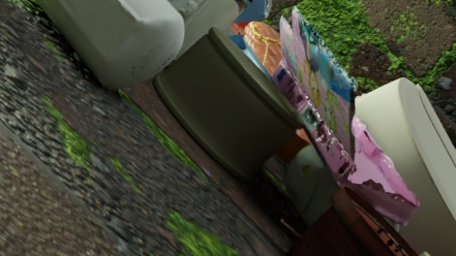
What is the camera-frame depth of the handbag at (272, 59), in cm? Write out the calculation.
Edges: (247, 22), (289, 163)
True span across the view: about 18.5 cm
Span in pixels = sqrt((289 - 247)^2 + (163 - 22)^2) = 147 px
Focal length: about 950 px
Depth = focal length * true span / span in pixels = 950 * 18.5 / 147 = 119.6 cm
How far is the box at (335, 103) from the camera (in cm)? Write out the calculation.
Edges: (279, 21), (402, 225)
True span across the view: about 22.5 cm
Span in pixels = sqrt((402 - 279)^2 + (225 - 21)^2) = 238 px
Depth = focal length * true span / span in pixels = 950 * 22.5 / 238 = 89.8 cm
